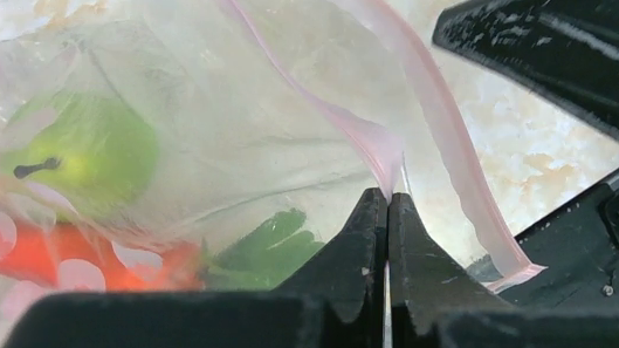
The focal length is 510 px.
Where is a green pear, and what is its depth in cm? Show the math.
Location: (90, 157)
Endpoints: (57, 191), (109, 98)
Apparent size = sqrt((109 - 57)**2 + (191 - 98)**2) = 107 px
Real size ~ 6.4 cm
Distance from the camera = focal length * real size / apparent size = 510 * 6.4 / 107 = 30.5 cm
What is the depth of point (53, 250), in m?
0.295
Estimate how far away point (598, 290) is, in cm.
42.7
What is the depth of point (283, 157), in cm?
35.0
